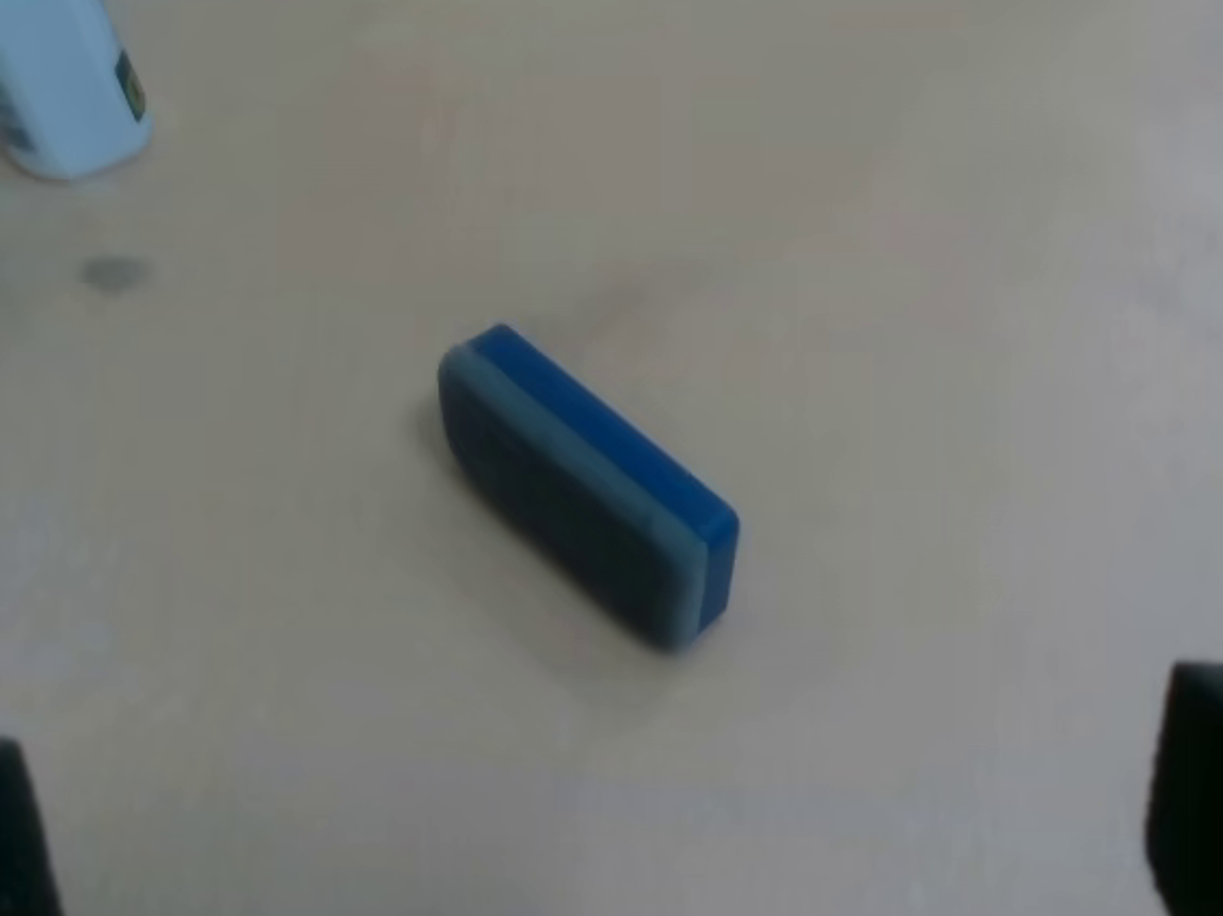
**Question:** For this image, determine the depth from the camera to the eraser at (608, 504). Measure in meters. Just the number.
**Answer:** 0.38

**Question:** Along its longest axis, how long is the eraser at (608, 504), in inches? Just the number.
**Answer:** 4

